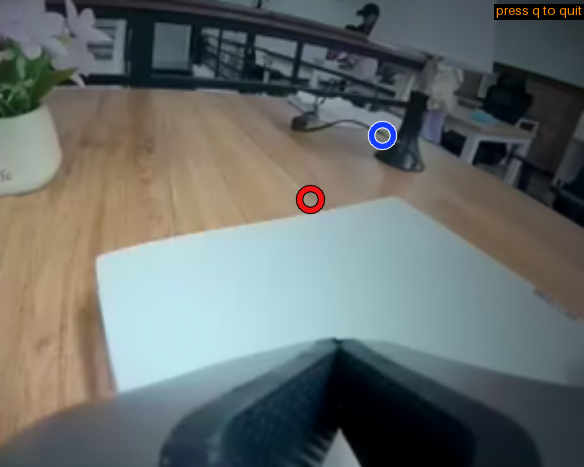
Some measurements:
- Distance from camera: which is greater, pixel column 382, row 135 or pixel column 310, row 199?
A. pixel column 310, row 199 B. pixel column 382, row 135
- B
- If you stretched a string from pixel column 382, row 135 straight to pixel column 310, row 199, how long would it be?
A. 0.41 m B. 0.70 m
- A
